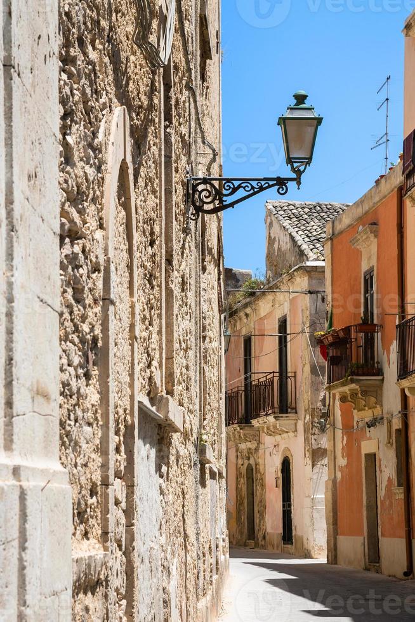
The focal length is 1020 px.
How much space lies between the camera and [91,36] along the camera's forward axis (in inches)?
151

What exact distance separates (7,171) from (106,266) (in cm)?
171

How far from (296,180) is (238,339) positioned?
27.2 metres

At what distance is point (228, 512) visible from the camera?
3462 cm

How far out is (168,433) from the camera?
639 centimetres

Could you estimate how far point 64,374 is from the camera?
3238 millimetres

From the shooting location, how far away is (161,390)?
20.6 feet

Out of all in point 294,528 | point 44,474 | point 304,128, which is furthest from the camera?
point 294,528

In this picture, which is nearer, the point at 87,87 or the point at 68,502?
the point at 68,502

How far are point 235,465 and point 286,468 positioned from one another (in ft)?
16.9

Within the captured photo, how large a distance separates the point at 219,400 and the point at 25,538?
13189mm

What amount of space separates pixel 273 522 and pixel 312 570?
30.2 ft

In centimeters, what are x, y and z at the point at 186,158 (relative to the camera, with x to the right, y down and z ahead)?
(-18, -129, 859)

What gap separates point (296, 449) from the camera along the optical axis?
94.5 feet

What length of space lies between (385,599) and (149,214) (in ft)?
32.8

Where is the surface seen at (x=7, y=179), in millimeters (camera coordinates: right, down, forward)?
(-447, -294, 2266)

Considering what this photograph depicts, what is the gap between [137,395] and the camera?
4.86m

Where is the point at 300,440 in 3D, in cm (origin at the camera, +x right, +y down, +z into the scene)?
(260, 363, 2842)

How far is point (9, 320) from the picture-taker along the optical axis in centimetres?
223

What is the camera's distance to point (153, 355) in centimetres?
598

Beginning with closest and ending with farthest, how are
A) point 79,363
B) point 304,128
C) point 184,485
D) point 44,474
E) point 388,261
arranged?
point 44,474 < point 79,363 < point 184,485 < point 304,128 < point 388,261

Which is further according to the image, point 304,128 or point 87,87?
point 304,128

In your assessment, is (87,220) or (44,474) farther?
(87,220)
